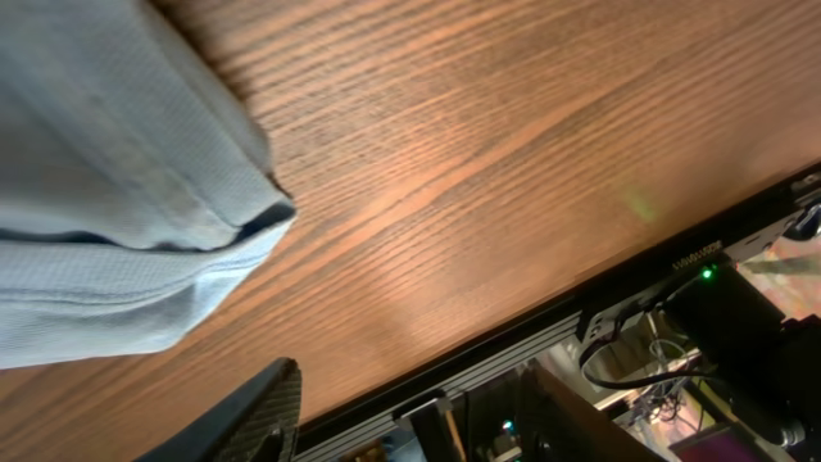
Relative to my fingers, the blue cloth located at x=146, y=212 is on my left.
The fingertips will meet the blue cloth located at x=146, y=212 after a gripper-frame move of 59 mm left, 35 mm up and 16 mm forward.
